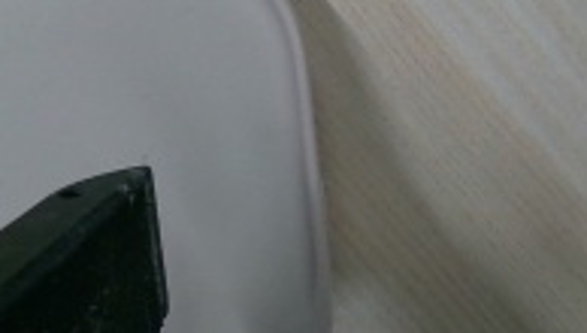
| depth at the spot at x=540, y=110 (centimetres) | 13.5 |
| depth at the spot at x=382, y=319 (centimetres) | 14.4 |
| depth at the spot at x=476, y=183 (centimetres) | 13.8 |
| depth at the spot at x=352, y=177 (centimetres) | 14.5 |
